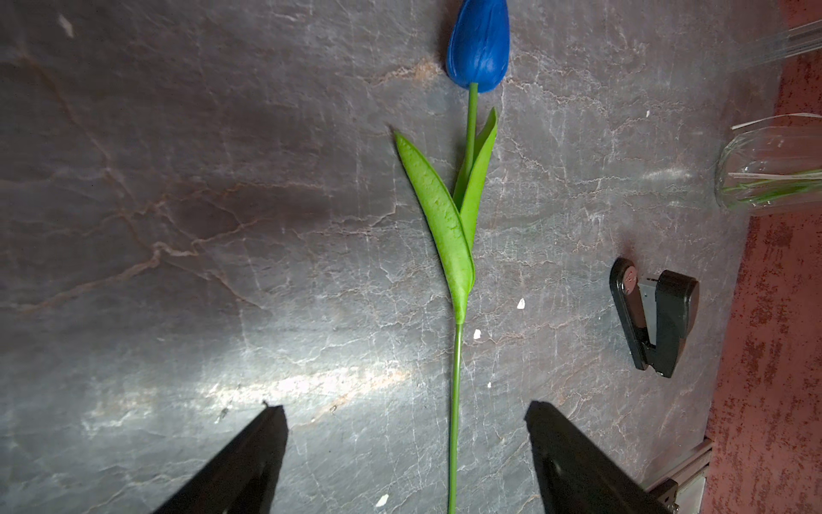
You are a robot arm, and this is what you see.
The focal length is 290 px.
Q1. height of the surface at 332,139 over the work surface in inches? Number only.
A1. 0.0

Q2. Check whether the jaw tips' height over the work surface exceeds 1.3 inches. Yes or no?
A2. Yes

